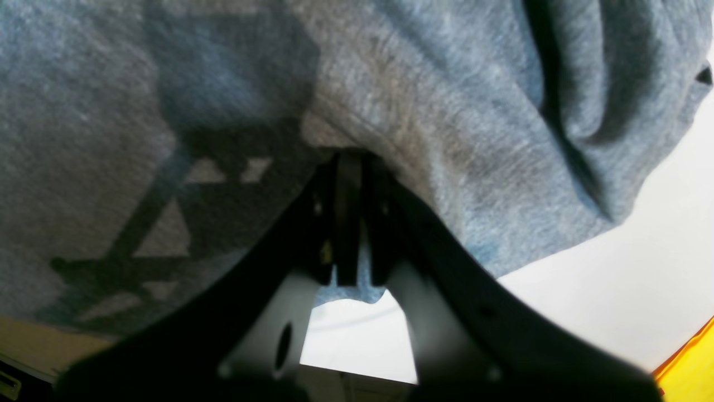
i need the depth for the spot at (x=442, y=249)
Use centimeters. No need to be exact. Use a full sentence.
The spot at (x=442, y=249) has a depth from the camera of 7 cm.
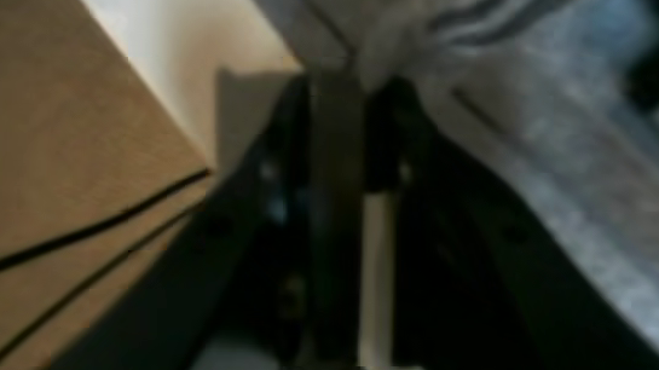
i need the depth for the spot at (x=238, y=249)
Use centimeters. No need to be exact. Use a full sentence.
The spot at (x=238, y=249) has a depth from the camera of 8 cm.
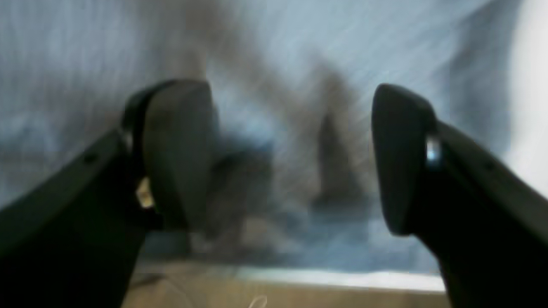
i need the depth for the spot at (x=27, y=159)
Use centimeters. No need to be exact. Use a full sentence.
The spot at (x=27, y=159) has a depth from the camera of 17 cm.
